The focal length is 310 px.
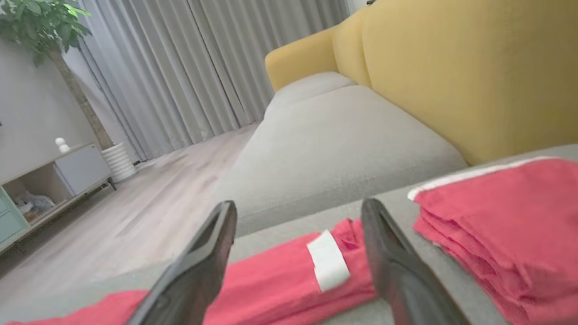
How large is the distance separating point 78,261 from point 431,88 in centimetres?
181.6

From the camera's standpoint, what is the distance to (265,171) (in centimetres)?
70.9

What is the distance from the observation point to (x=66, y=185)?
2399mm

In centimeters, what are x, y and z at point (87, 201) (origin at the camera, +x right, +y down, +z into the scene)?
(-186.9, 36.3, 286.8)

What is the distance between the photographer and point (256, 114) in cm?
369.2

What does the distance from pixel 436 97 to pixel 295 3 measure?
3038 mm

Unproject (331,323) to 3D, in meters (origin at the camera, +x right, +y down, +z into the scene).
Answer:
(0.033, 0.123, 0.226)

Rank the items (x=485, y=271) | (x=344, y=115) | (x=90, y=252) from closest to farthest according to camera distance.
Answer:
(x=485, y=271) → (x=344, y=115) → (x=90, y=252)

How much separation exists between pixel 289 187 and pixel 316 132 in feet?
0.917

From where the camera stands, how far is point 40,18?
8.781ft

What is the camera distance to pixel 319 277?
0.232 metres

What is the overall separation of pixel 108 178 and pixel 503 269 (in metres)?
3.201

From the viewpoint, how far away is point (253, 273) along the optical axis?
0.917ft

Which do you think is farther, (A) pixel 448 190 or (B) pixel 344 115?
(B) pixel 344 115

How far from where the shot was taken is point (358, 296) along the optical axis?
230mm

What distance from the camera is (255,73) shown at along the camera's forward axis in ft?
11.685

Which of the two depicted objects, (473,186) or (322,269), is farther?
(473,186)
